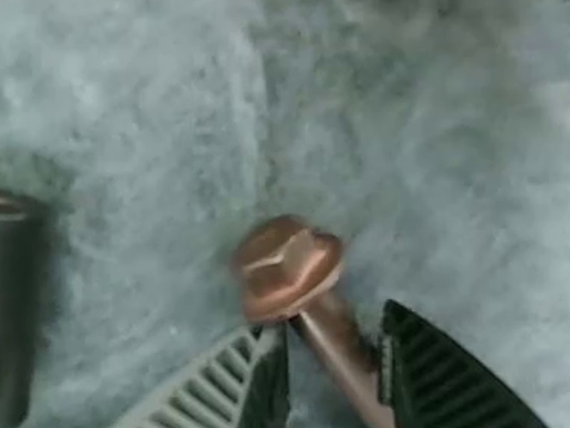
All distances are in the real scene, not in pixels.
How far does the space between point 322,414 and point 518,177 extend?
57mm

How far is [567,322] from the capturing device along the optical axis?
0.421 feet

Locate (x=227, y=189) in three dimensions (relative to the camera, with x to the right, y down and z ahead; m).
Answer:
(-0.010, -0.004, 0.120)

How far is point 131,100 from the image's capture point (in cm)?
11.6

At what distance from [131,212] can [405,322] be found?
0.050 metres

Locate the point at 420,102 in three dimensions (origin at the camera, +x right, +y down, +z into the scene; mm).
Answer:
(24, -19, 120)

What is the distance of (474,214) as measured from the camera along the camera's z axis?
12.4 cm

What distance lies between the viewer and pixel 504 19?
0.118 m

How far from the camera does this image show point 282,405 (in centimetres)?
11.6

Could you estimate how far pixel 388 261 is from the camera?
0.124 m

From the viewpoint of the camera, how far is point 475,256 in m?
0.125

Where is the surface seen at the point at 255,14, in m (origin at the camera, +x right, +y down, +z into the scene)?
(-0.005, -0.032, 0.115)

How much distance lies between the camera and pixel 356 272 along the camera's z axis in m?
0.124

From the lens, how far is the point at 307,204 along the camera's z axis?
12.1 centimetres

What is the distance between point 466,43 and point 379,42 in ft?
0.050

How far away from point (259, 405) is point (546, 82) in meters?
0.074

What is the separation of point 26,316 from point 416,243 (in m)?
0.066

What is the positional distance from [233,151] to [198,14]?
0.022 metres
